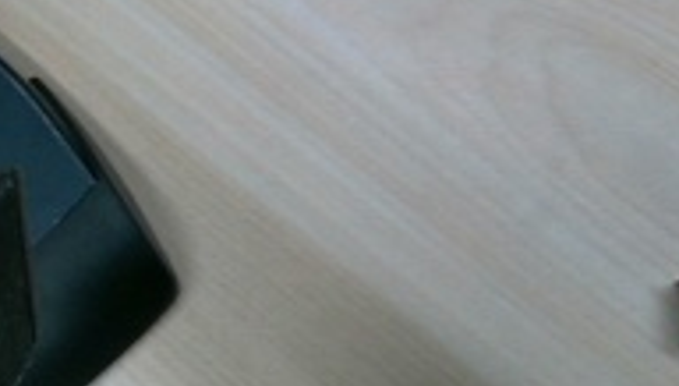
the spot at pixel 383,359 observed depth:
0.158 m
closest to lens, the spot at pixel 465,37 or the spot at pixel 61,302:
the spot at pixel 61,302
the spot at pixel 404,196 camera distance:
0.168 m
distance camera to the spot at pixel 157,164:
0.174 m
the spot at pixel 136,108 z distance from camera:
0.179 m
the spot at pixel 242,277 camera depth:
0.165 m
